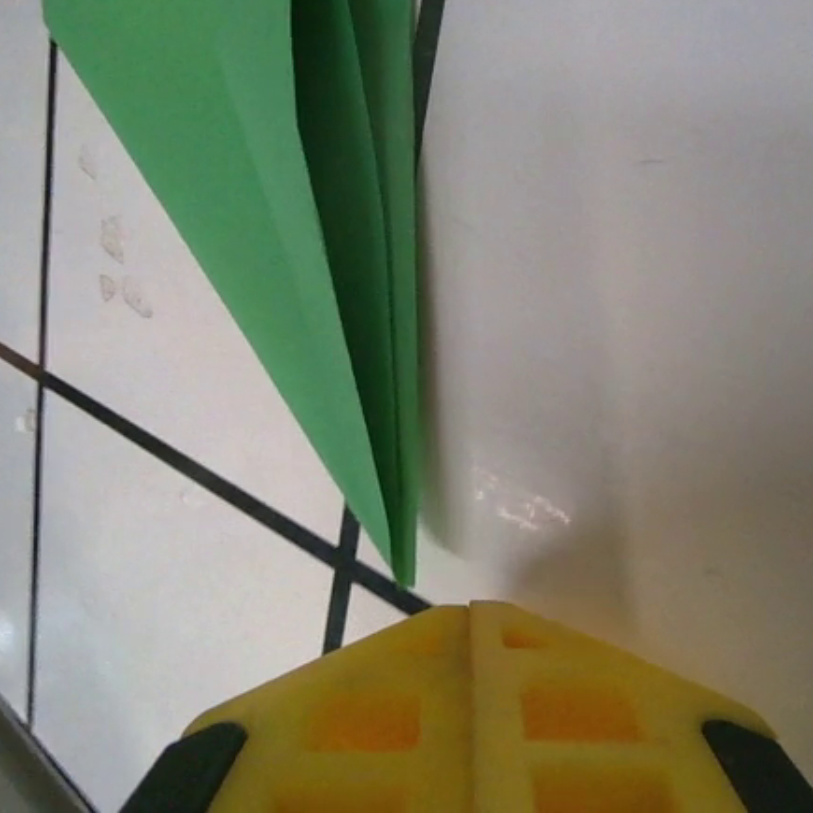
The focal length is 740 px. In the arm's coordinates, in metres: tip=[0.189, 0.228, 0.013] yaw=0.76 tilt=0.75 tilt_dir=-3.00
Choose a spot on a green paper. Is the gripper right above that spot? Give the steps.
Green paper: pixel (238, 45)
Going straight down, the gripper lands at: (495, 628)
Gap right in the image ~ -0.038 m
Gap up in the image ~ 0.083 m
Image right, in the arm's axes = (cos(yaw), sin(yaw)) = (cos(0.76), sin(0.76)) = (0.725, 0.689)
Image up, in the arm's axes = (-sin(yaw), cos(yaw)) = (-0.689, 0.725)
Move = gap right * image right + gap up * image up = -0.038 * (0.725, 0.689) + 0.083 * (-0.689, 0.725) = (-0.085, 0.034) m
New position = tip + move = (0.189, 0.228) + (-0.085, 0.034) = (0.104, 0.262) m
Distance to move = sqrt((-0.085)**2 + 0.034**2) = 0.092 m
Lined up (within 0.02 m)? 0.092 >= 0.02, so no
